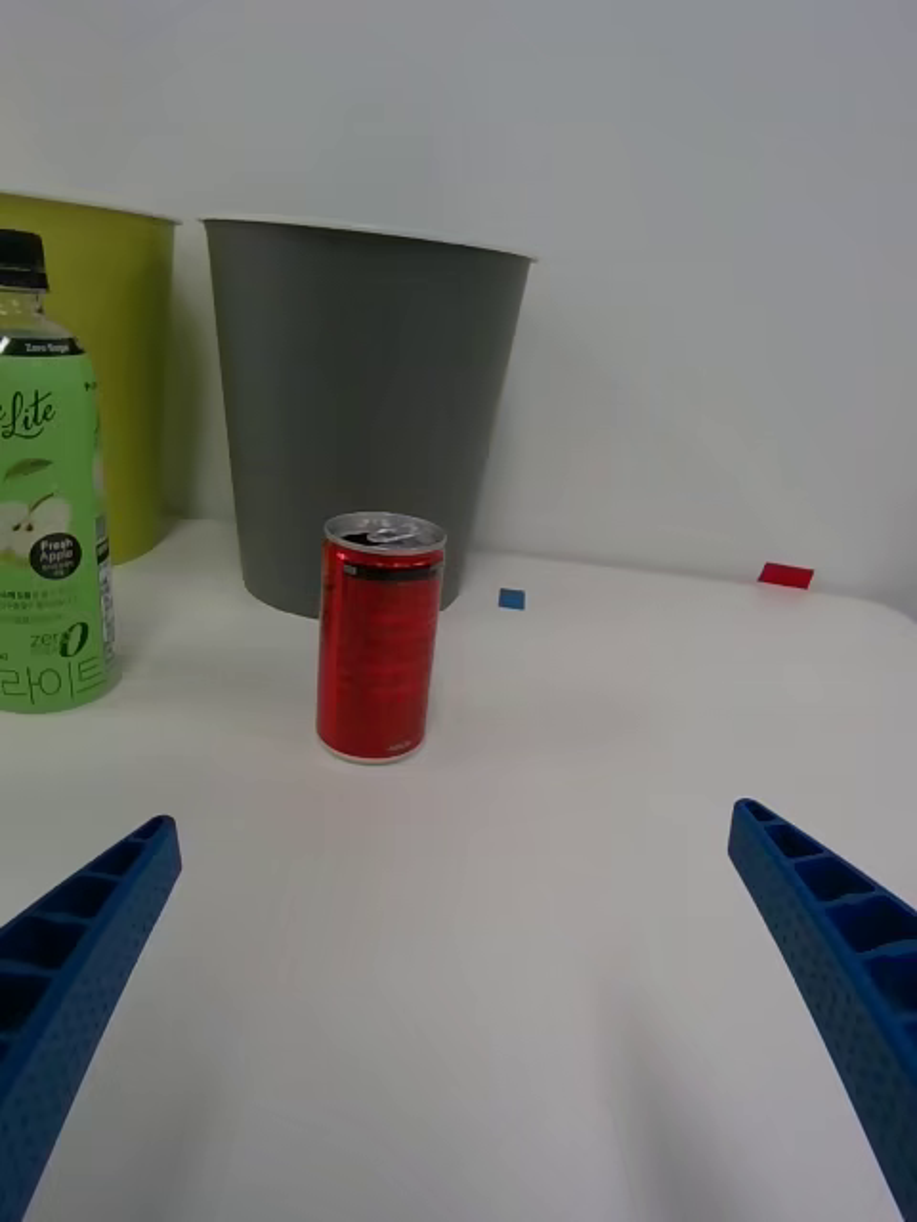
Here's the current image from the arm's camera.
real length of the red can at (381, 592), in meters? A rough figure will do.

0.11 meters

